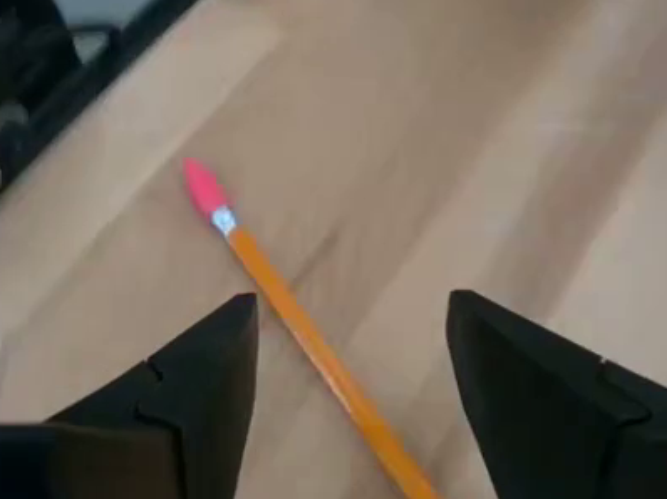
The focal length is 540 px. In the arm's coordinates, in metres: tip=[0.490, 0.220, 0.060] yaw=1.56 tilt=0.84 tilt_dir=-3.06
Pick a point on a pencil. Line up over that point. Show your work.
Pencil: at (305, 327)
Going straight down, the gripper lands at: (354, 372)
Error right in the picture: about -0.014 m
Error up in the picture: about 0.014 m
Picture right, in the arm's axes = (cos(yaw), sin(yaw)) = (cos(1.56), sin(1.56)) = (0.011, 1.000)
Picture up, in the arm's axes = (-sin(yaw), cos(yaw)) = (-1.000, 0.011)
Move = error right * picture right + error up * picture up = -0.014 * (0.011, 1.000) + 0.014 * (-1.000, 0.011) = (-0.014, -0.014) m
New position = tip + move = (0.490, 0.220) + (-0.014, -0.014) = (0.476, 0.206) m
Distance to move = sqrt((-0.014)^2 + (-0.014)^2) = 0.01980 m
Lined up already (within 0.02 m)? 0.01980 < 0.02, so yes
